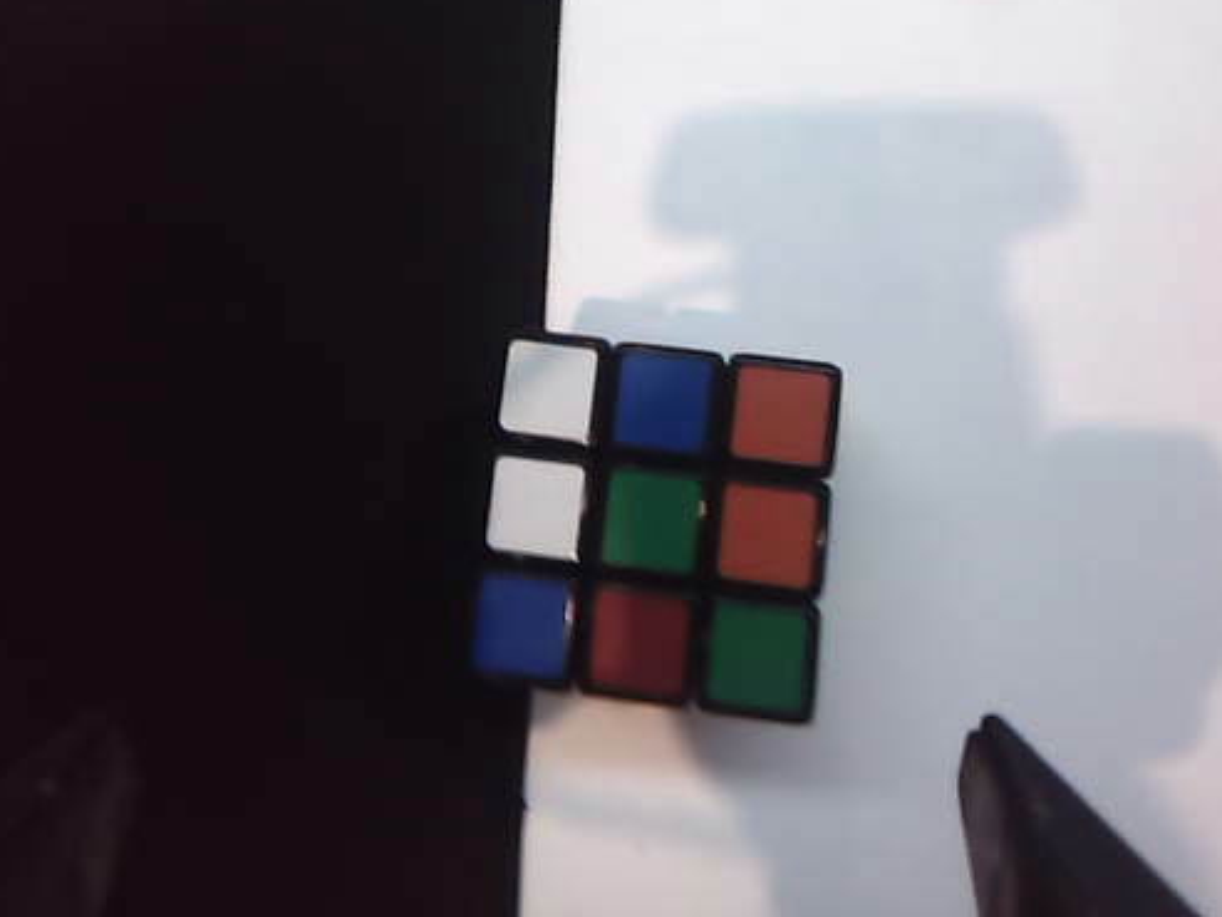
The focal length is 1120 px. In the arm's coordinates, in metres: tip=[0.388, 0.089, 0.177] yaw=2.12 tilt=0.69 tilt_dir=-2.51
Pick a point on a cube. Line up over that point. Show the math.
Cube: at (658, 524)
Going straight down, the gripper lands at: (643, 626)
Gap right in the picture ≈ 0.003 m
Gap up in the picture ≈ 0.016 m
Picture right, in the arm's axes = (cos(yaw), sin(yaw)) = (cos(2.12), sin(2.12)) = (-0.522, 0.853)
Picture up, in the arm's axes = (-sin(yaw), cos(yaw)) = (-0.853, -0.522)
Move = gap right × picture right + gap up × picture up = 0.003 × (-0.522, 0.853) + 0.016 × (-0.853, -0.522) = (-0.015, -0.006) m
New position = tip + move = (0.388, 0.089) + (-0.015, -0.006) = (0.373, 0.083) m
Distance to move = √((-0.015)² + (-0.006)²) = 0.016 m
Lined up before the move (within 0.02 m)? 0.016 < 0.02, so yes
